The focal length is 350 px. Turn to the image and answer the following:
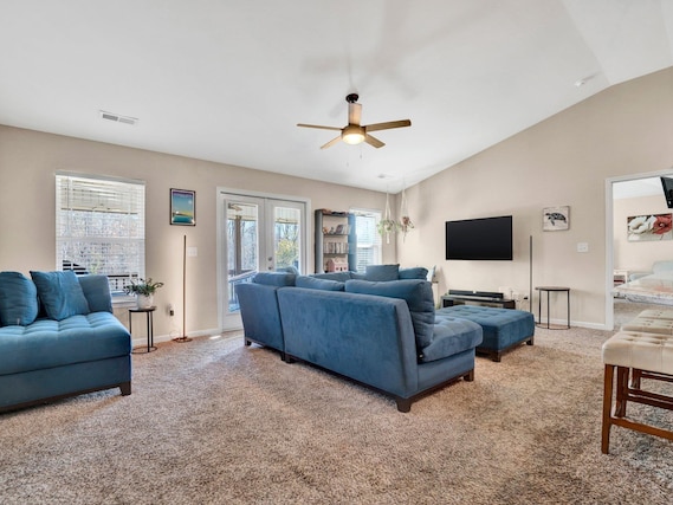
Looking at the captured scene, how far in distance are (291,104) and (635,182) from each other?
7.17m

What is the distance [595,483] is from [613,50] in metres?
4.42

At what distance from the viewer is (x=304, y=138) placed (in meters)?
4.67

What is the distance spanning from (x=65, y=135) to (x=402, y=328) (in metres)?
4.14

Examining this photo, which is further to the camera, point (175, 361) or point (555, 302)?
point (555, 302)

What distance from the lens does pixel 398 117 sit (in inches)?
175

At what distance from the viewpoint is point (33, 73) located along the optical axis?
117 inches

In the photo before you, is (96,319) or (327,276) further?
(327,276)

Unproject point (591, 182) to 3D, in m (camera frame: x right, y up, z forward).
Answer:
(3.55, 0.97, 4.88)

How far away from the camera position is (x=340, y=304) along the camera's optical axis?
111 inches

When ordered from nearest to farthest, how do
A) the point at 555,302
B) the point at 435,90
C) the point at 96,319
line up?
the point at 96,319 → the point at 435,90 → the point at 555,302

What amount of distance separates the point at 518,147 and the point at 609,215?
5.41ft

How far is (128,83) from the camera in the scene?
3188 mm

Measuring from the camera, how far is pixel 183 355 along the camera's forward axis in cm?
389

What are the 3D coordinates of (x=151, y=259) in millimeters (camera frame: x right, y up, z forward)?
(-2300, -88, 4431)

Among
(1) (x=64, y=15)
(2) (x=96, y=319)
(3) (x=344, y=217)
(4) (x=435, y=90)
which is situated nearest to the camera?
(1) (x=64, y=15)

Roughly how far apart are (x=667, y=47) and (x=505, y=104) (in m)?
1.67

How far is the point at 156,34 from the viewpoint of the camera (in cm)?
272

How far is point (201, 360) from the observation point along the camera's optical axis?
3.72 m

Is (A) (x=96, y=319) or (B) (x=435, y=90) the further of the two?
(B) (x=435, y=90)

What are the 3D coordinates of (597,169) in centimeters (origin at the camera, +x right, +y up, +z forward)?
(360, 114, 484)

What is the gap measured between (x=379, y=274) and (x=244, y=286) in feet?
5.23

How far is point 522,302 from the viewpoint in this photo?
18.4 ft
